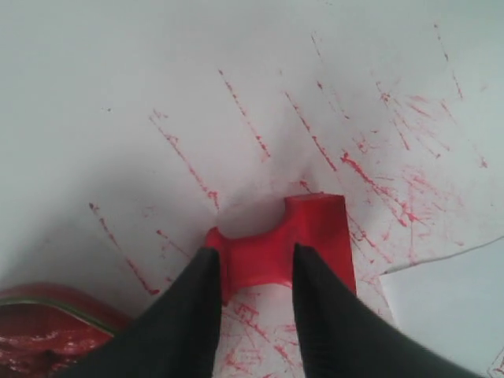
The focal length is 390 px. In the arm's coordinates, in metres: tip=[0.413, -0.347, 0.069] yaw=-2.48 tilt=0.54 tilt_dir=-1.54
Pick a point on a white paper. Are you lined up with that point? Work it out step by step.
White paper: at (446, 302)
Spot straight below the gripper: (233, 261)
Error right in the picture ~ 0.111 m
Error up in the picture ~ -0.025 m
Picture right, in the arm's axes = (cos(yaw), sin(yaw)) = (cos(-2.48), sin(-2.48)) = (-0.789, -0.614)
Picture up, in the arm's axes = (-sin(yaw), cos(yaw)) = (0.614, -0.789)
Move = error right * picture right + error up * picture up = 0.111 * (-0.789, -0.614) + (-0.025) * (0.614, -0.789) = (-0.103, -0.048) m
Target = tip + move = (0.413, -0.347) + (-0.103, -0.048) = (0.310, -0.395) m
Length of the move = sqrt((-0.103)**2 + (-0.048)**2) = 0.114 m
Lined up (within 0.02 m)? 0.114 >= 0.02, so no
